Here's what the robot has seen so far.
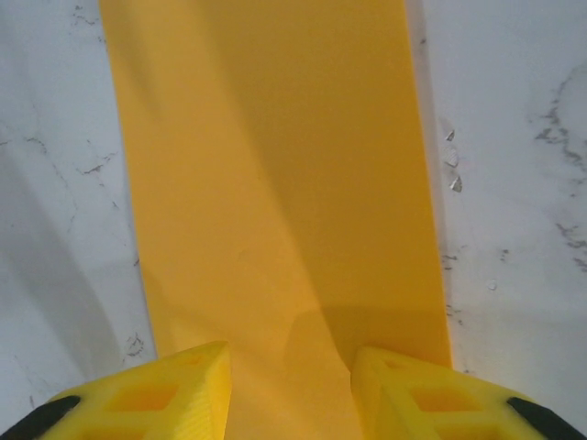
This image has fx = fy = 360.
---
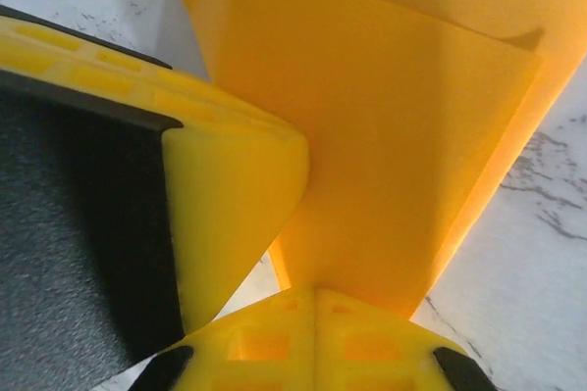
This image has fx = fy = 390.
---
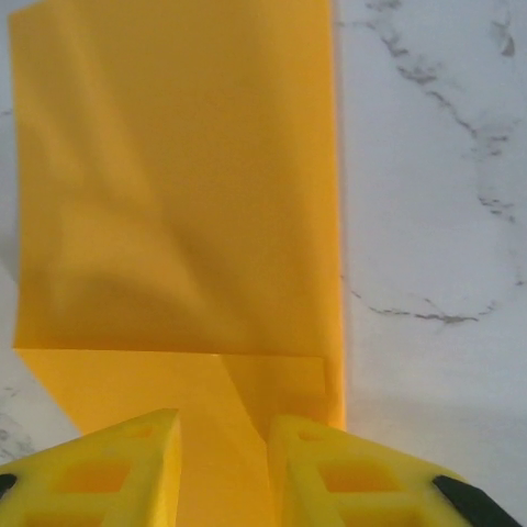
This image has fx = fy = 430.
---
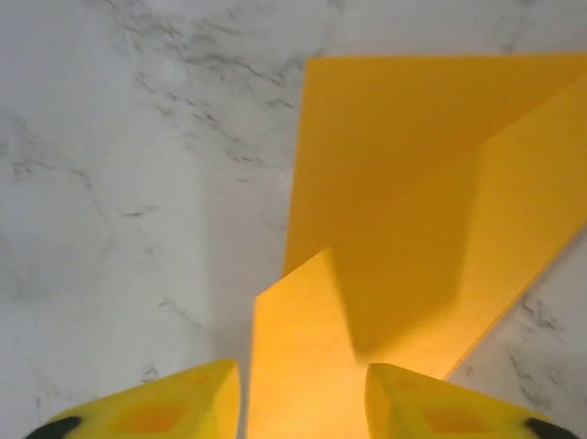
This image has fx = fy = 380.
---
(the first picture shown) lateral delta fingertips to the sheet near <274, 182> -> 0.6 centimetres left or so.
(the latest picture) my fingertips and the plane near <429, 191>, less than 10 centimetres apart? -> yes
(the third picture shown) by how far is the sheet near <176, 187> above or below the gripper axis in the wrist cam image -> Approximately 4.5 centimetres up.
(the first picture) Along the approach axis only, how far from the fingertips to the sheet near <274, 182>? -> About 2.2 centimetres, forward only.
